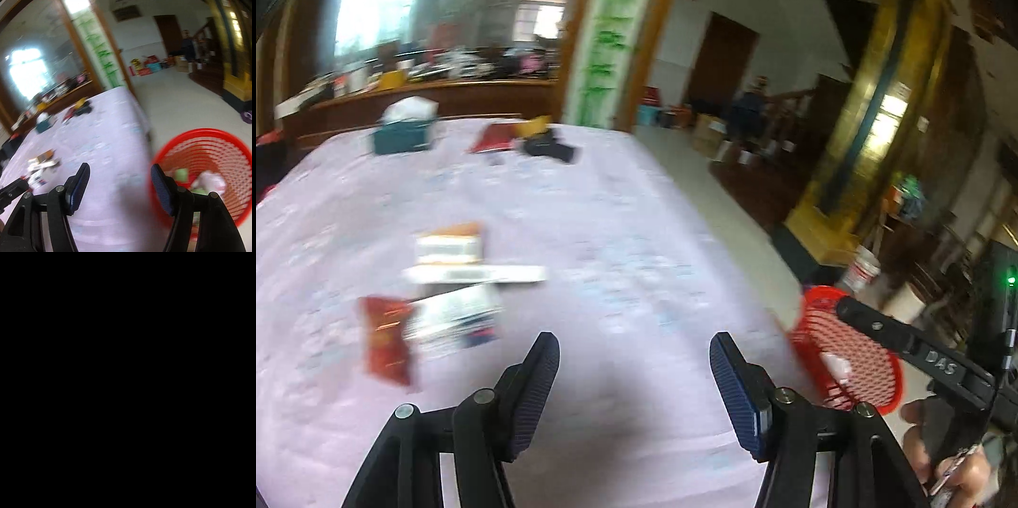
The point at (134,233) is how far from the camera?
5.0 in
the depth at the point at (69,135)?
18.6 in
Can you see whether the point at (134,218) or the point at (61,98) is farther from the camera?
the point at (61,98)
